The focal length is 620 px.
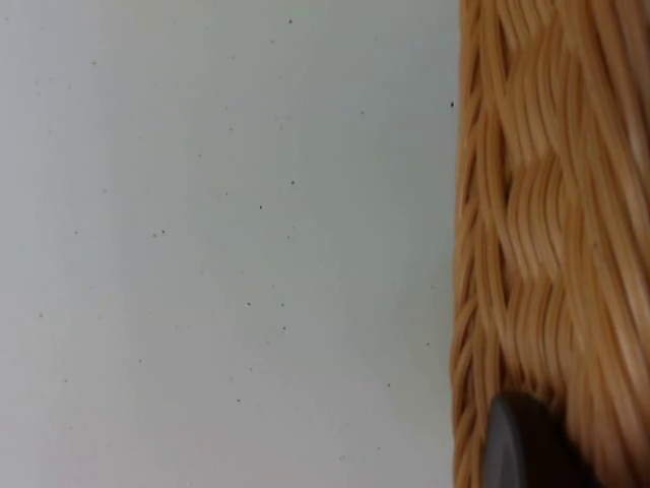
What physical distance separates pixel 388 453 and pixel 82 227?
0.13 m

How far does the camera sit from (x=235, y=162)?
0.692 feet

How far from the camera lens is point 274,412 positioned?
0.21 meters

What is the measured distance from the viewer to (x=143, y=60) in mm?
203

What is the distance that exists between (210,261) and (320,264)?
3.8 cm

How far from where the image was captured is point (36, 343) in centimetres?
18.5

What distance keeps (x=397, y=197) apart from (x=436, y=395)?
2.93 inches

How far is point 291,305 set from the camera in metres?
0.21

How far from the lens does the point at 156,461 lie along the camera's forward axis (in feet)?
0.64

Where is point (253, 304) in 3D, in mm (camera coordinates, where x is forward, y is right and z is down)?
(209, -25, 17)

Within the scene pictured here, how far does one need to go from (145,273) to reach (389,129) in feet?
0.33

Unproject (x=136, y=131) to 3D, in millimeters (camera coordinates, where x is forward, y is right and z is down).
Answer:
(200, -61, -39)

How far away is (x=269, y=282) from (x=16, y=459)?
91mm

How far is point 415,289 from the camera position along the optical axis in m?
0.23

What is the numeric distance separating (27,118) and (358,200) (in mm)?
109

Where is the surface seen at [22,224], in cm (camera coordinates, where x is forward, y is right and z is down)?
(18.7, -9.1, -0.9)

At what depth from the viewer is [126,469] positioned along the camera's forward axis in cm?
19.1

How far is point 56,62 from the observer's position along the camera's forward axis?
0.635 feet
